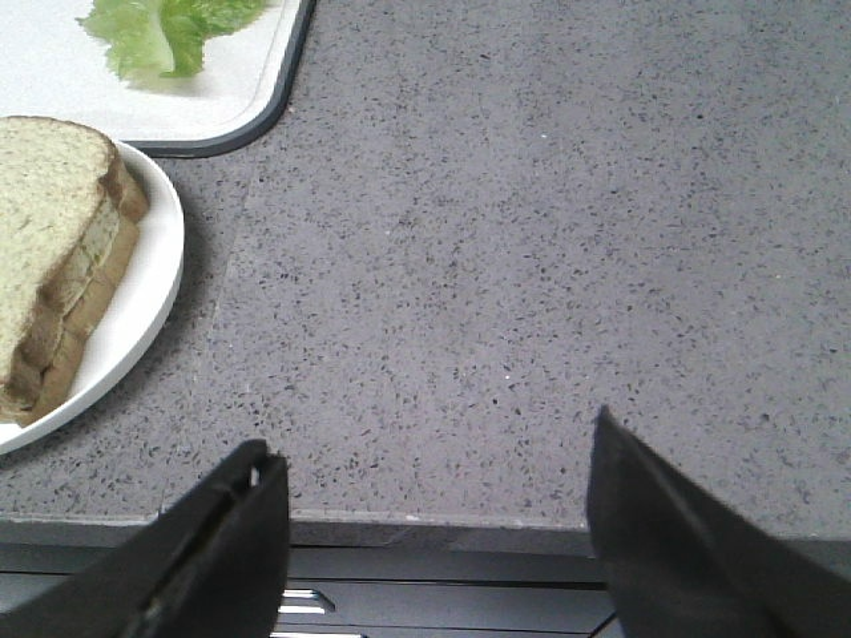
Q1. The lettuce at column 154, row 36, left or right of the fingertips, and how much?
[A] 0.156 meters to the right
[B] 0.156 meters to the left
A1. [B] 0.156 meters to the left

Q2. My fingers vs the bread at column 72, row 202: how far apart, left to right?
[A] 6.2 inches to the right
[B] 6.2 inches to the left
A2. [B] 6.2 inches to the left

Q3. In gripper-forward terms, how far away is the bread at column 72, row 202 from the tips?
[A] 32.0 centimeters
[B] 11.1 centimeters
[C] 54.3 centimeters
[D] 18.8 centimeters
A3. [D] 18.8 centimeters

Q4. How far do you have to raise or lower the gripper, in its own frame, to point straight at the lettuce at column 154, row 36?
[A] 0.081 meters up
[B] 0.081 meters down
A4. [A] 0.081 meters up

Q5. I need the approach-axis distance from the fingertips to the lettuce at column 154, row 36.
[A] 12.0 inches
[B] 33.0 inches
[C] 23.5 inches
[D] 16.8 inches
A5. [A] 12.0 inches

